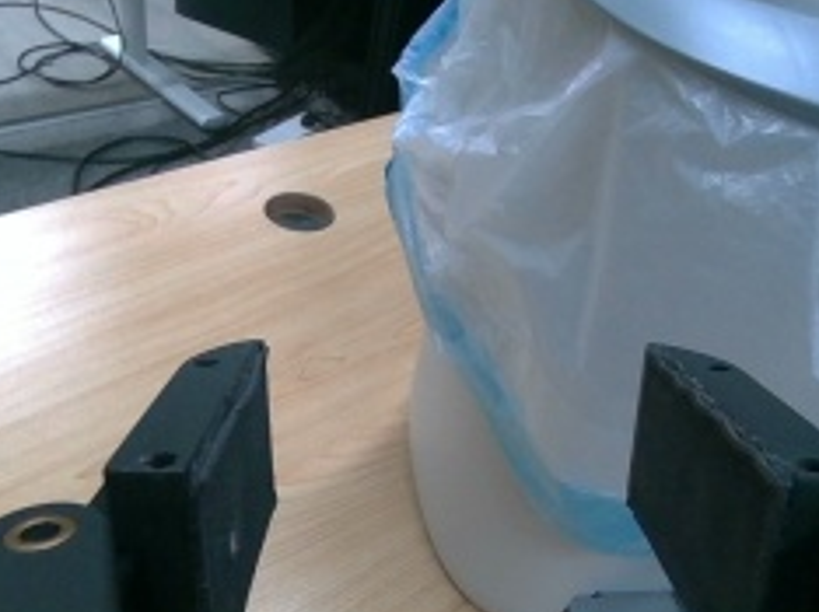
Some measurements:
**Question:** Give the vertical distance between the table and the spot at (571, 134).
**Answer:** Its height is 21.5 cm.

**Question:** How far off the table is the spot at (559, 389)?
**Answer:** Its height is 15.6 cm.

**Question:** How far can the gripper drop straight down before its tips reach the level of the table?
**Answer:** The drop is 22.1 cm.

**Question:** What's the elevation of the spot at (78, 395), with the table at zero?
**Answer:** Its height is 0.0 cm.

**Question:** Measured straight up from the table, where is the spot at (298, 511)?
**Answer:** It's 0.0 cm up.

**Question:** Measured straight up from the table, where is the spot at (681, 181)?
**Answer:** Its height is 22.1 cm.

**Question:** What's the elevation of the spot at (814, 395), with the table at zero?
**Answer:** It's 18.9 cm up.

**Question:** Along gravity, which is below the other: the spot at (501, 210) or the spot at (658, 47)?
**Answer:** It's the spot at (501, 210).

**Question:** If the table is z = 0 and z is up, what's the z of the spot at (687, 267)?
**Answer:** Its height is 20.4 cm.

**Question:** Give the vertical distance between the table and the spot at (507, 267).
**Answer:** Its height is 17.4 cm.

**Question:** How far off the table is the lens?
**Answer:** It's 29.3 cm up.

